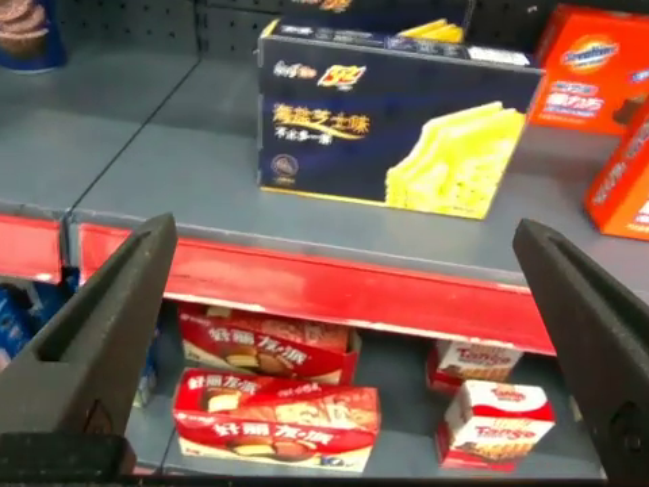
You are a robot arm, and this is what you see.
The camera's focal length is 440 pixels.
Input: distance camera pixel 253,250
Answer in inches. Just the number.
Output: 11
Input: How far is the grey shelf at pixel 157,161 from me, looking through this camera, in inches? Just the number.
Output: 13
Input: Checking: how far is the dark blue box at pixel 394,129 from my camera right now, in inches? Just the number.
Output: 12
